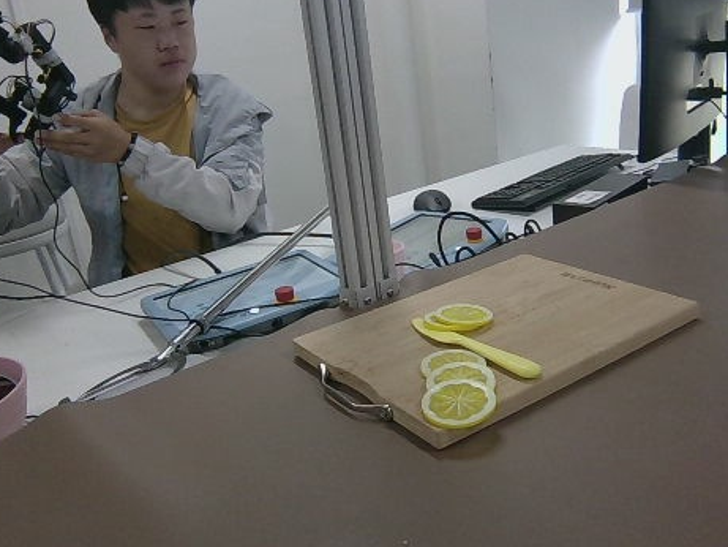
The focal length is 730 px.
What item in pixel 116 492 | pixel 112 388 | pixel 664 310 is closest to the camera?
pixel 116 492

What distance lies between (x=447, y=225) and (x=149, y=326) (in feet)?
1.84

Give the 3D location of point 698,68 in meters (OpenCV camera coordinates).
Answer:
(0.606, -0.370, 1.304)

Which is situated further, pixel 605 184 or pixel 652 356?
pixel 605 184

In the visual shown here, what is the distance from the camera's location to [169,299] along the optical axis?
1.16 meters

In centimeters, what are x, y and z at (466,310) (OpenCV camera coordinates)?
(10.3, 3.7, 73.6)

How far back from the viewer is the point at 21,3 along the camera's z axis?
2.26 m

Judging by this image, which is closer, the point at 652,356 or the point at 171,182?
the point at 652,356

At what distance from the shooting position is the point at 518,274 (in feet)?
2.75

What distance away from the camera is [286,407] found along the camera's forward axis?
25.52 inches

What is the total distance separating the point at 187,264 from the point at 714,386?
1.04 m

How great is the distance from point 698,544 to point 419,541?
0.546ft

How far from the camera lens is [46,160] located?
1484 mm

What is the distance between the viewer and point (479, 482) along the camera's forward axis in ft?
1.69

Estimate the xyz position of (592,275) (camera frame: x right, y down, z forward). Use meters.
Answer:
(0.253, 0.003, 0.806)

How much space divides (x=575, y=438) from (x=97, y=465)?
0.37 m

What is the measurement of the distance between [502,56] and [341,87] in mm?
2004

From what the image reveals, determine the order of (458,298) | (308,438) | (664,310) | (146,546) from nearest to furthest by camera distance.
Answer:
(146,546) → (308,438) → (664,310) → (458,298)

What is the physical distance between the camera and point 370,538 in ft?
1.56

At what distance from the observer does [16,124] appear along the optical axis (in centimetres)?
127.7

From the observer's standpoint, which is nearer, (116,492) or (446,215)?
(116,492)

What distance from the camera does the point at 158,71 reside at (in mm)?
1472

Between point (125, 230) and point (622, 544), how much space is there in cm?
134.0
